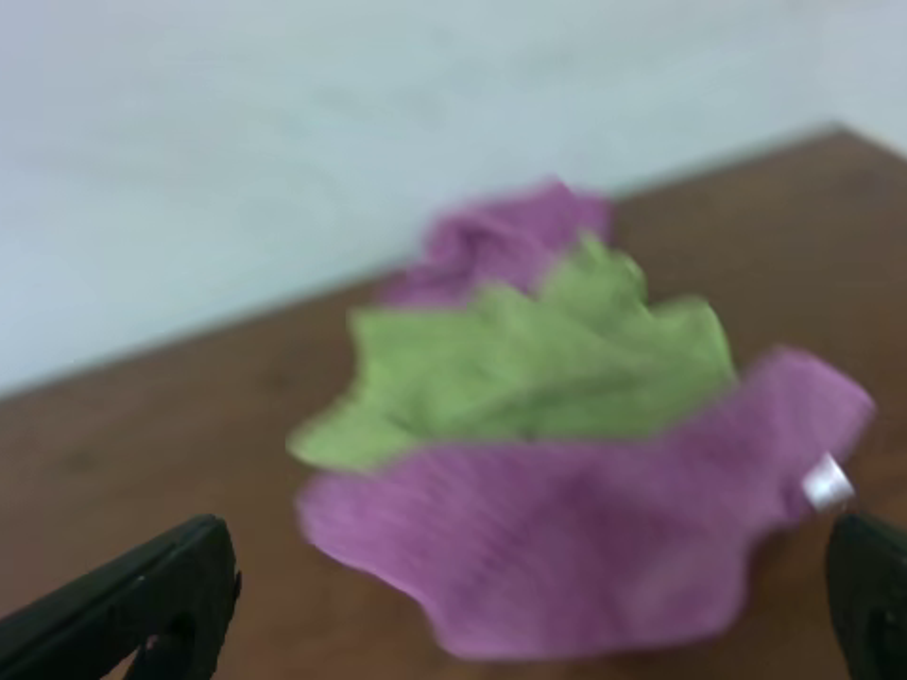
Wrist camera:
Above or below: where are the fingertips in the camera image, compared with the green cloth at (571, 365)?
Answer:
Below.
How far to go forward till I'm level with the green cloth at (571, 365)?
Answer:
233 millimetres.
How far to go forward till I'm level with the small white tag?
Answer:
175 millimetres.
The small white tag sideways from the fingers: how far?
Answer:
Right by 150 millimetres.
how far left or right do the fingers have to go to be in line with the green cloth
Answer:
Right by 26 millimetres.
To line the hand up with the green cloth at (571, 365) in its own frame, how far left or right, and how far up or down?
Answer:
Right by 26 millimetres, down by 85 millimetres.
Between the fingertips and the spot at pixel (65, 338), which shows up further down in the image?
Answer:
The fingertips.
